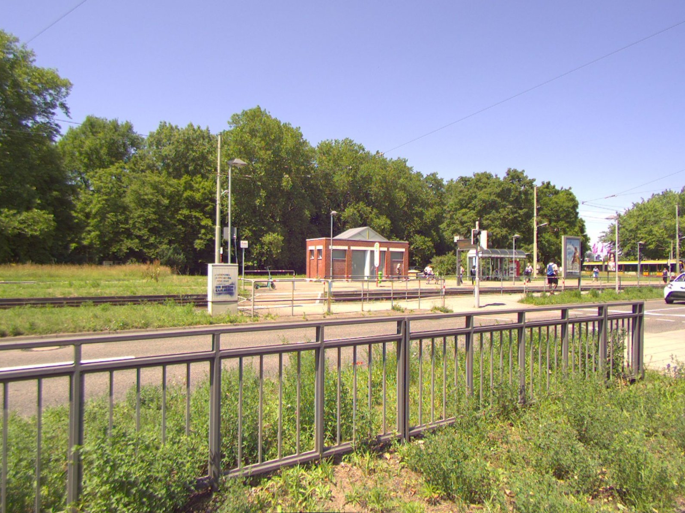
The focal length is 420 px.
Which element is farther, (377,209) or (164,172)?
(377,209)

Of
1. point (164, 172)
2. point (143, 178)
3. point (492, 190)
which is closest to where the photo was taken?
point (143, 178)

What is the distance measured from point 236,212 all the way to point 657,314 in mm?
50244

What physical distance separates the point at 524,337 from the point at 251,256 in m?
50.1

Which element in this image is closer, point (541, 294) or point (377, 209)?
point (541, 294)

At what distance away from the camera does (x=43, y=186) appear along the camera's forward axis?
131 ft

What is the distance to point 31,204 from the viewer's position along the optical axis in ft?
118

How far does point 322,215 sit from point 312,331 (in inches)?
2240

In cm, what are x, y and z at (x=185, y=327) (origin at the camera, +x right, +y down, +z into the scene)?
(-385, 167, 1007)

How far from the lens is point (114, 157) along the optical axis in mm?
62600

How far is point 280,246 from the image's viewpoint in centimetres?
5785

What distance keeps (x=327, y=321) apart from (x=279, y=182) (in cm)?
4646

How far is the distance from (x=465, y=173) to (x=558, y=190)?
754 inches

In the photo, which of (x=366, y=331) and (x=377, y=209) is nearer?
(x=366, y=331)

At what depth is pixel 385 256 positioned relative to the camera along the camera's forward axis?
3593 centimetres

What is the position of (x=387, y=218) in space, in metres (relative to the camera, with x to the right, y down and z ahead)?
(7.22, -5.87, 69.01)

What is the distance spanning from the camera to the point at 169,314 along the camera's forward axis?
1051 centimetres

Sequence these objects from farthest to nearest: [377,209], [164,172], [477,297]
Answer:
1. [377,209]
2. [164,172]
3. [477,297]

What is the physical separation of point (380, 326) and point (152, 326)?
552 cm

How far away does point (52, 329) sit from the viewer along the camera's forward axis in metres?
8.67

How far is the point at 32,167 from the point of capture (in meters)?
38.6

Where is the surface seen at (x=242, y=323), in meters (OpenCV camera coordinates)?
(-2.63, 1.67, 10.84)

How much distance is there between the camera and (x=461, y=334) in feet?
30.7
